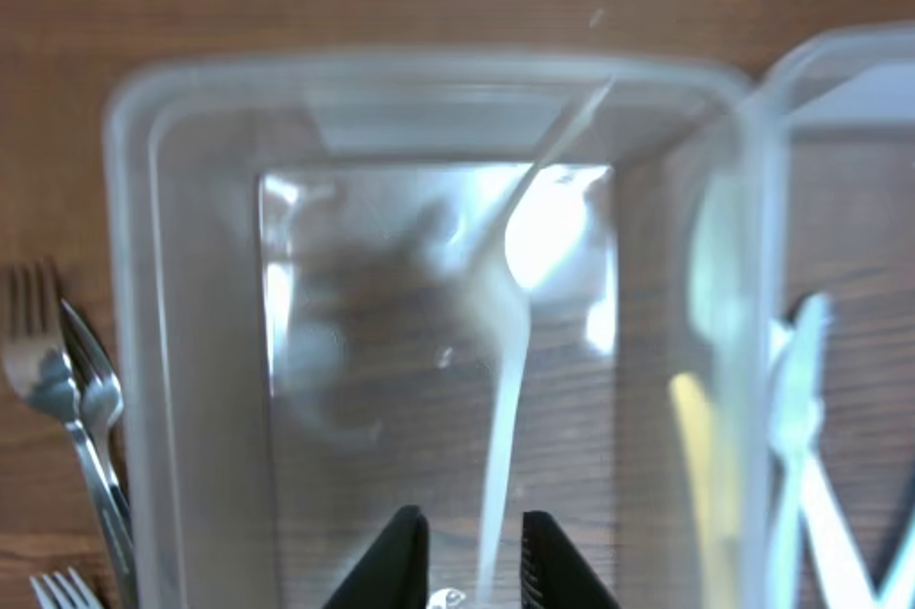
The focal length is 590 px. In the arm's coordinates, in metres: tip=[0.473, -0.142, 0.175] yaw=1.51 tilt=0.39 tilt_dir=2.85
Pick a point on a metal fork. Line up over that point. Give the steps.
Metal fork: at (36, 360)
Going straight down, the gripper lands at: (439, 369)
Gap right in the picture ≈ -0.178 m
Gap up in the picture ≈ 0.004 m
Picture right, in the arm's axes = (cos(yaw), sin(yaw)) = (cos(1.51), sin(1.51)) = (0.061, 0.998)
Picture up, in the arm's axes = (-sin(yaw), cos(yaw)) = (-0.998, 0.061)
Move = gap right · picture right + gap up · picture up = -0.178 · (0.061, 0.998) + 0.004 · (-0.998, 0.061) = (-0.015, -0.177) m
Goal = tip + move = (0.473, -0.142) + (-0.015, -0.177) = (0.458, -0.319) m
Distance to move = √((-0.015)² + (-0.177)²) = 0.178 m
Lined up before the move (within 0.02 m)? 0.178 ≥ 0.02, so no
